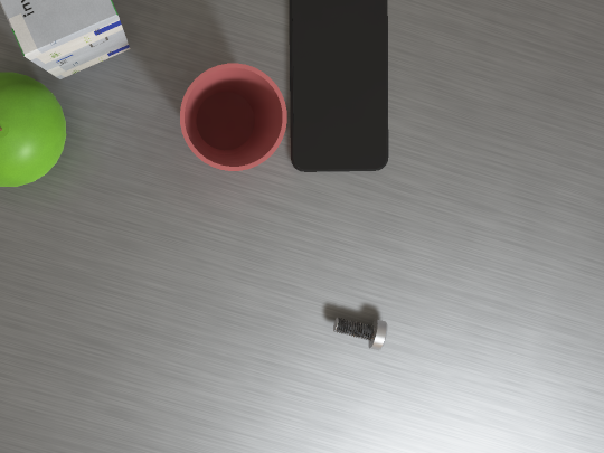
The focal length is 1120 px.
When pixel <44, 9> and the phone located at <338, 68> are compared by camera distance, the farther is the phone located at <338, 68>.
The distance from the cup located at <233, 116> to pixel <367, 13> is 5.0 inches.
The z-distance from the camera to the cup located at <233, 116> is 33.1 inches.
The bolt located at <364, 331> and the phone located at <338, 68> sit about 7.8 inches from each other.
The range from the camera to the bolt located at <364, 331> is 33.5 inches.
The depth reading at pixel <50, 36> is 24.3 inches.
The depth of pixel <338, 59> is 33.2 inches.
